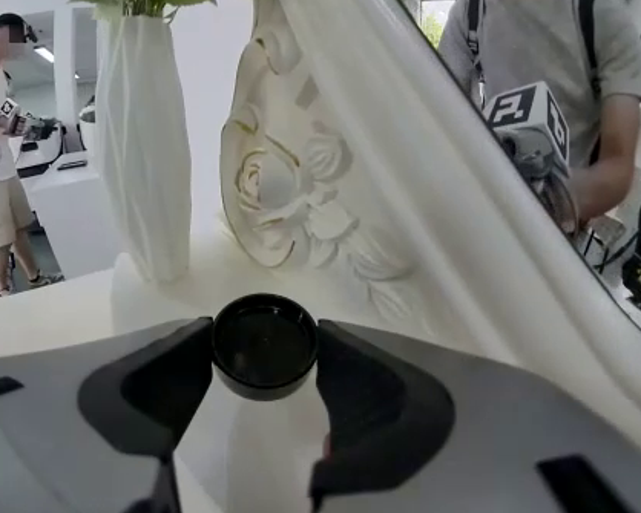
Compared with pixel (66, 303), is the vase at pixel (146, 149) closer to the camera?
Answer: Yes.
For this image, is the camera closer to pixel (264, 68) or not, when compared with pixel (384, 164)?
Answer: No.
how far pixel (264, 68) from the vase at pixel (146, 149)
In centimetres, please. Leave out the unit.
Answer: 9.7
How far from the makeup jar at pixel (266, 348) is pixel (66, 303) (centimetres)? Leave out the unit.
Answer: 33.4
